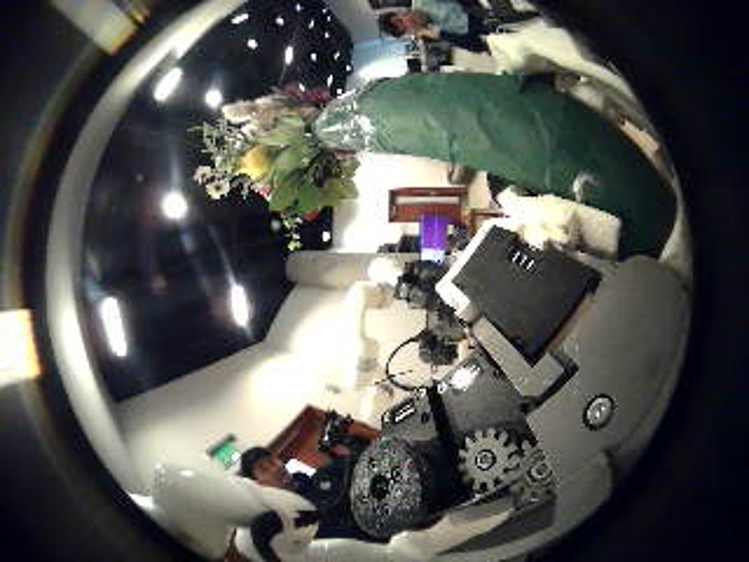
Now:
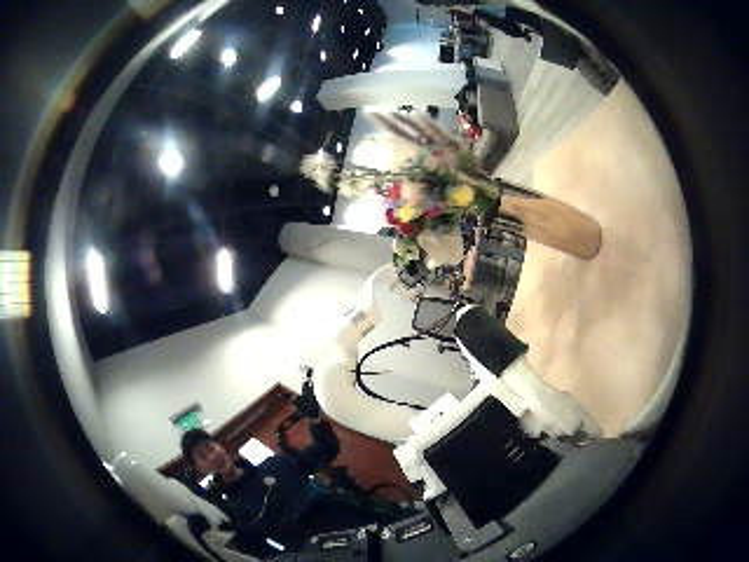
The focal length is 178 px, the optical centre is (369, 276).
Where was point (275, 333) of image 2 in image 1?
[294, 359]
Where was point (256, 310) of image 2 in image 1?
[272, 340]
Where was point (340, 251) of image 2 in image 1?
[344, 273]
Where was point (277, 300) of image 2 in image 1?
[292, 328]
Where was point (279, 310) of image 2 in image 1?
[295, 337]
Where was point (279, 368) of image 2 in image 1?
[306, 391]
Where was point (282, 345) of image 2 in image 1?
[304, 369]
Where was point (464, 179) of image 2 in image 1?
moved
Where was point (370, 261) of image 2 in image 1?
hidden
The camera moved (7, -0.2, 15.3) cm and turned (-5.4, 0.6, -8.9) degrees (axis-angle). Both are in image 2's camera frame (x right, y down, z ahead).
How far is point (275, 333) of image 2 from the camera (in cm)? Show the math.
In image 1: (294, 359)
Lens distortion: too large to triangulate
Depth by eye: about 227.3 cm
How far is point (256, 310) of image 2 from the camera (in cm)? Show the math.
In image 1: (272, 340)
Lens distortion: too large to triangulate
Depth by eye: about 253.5 cm
